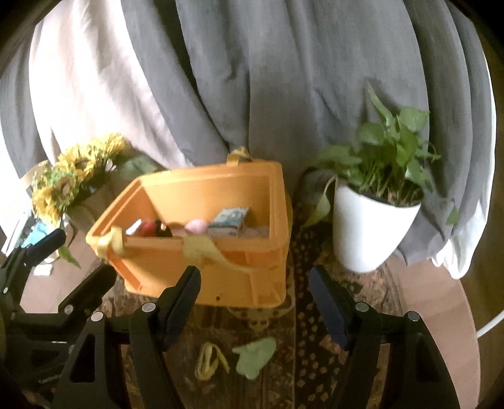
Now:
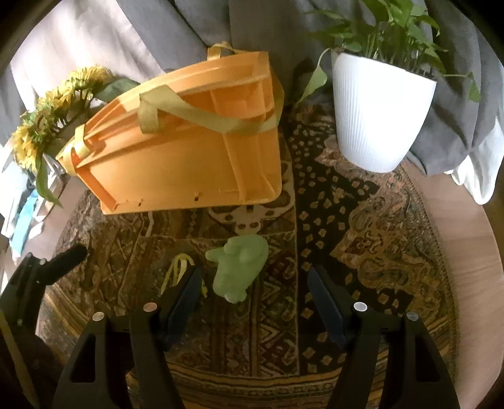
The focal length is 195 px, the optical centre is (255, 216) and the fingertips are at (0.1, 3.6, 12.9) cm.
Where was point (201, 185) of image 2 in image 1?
[222, 289]
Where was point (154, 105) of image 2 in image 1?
[199, 252]
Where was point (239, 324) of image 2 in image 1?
[253, 391]
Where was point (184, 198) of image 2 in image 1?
[207, 297]
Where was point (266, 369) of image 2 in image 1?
out of view
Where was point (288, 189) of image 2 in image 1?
[290, 293]
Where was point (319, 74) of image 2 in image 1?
[324, 203]
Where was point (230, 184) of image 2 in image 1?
[246, 291]
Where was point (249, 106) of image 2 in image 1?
[271, 260]
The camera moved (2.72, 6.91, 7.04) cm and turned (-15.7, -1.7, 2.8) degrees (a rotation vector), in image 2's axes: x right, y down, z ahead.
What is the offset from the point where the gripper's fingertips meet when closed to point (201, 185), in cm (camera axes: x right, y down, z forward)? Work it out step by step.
Match in image 1: (222, 289)
Lens distortion: too large to triangulate
Depth by eye ≈ 21.7 cm
Right of the camera ≈ -6.2 cm
Down from the camera ≈ -3.6 cm
From the fingertips = (right, down, depth) - fingertips = (-6.2, -3.6, 21.7) - (0.1, 3.6, 12.9) = (-6.3, -7.2, 8.8) cm
Between the fingers? no
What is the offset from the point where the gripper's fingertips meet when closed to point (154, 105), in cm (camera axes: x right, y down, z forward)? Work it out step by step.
Match in image 1: (199, 252)
Lens distortion: too large to triangulate
Depth by eye ≈ 11.3 cm
Right of the camera ≈ -7.4 cm
Down from the camera ≈ -8.2 cm
From the fingertips = (right, down, depth) - fingertips = (-7.4, -8.2, 11.3) - (0.1, 3.6, 12.9) = (-7.5, -11.8, -1.6) cm
Between the fingers? no
